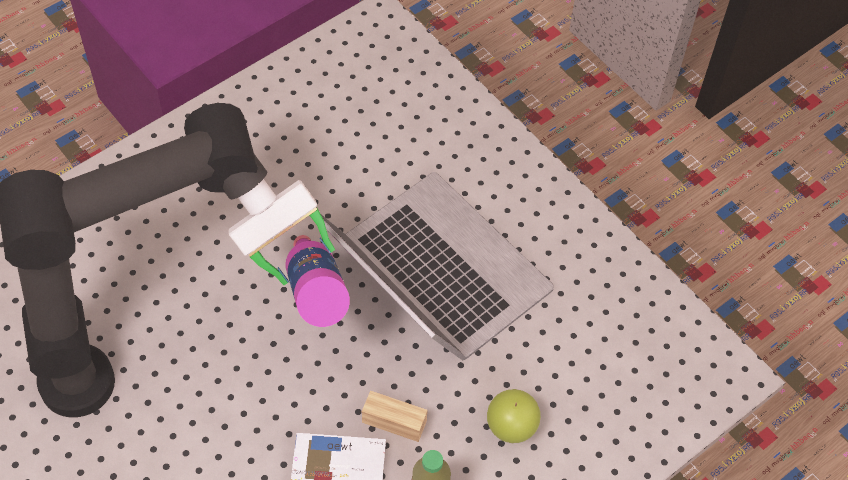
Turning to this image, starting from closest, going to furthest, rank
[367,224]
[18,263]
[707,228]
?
1. [18,263]
2. [367,224]
3. [707,228]

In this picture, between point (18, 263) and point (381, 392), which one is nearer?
point (18, 263)

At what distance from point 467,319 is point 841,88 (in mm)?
1801

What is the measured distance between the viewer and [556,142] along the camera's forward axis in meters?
3.503

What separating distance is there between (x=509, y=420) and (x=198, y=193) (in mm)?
701

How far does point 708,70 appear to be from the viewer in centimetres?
343.5

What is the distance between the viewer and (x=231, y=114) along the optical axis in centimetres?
198.9

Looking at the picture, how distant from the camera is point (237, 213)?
93.08 inches

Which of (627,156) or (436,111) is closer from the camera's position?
(436,111)

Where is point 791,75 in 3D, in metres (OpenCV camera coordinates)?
(0.984, -0.441, 3.639)

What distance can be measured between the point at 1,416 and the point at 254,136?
26.07 inches

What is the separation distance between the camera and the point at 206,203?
2.373m

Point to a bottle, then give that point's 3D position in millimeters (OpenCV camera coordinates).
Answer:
(316, 283), at (-153, 62, 1928)

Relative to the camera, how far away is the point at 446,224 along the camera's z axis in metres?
2.350

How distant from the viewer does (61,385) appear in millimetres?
2112

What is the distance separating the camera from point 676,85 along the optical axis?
11.848 feet

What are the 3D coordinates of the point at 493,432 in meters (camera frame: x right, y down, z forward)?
(0.109, 0.301, 2.123)

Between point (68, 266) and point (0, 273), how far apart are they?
18.75 inches
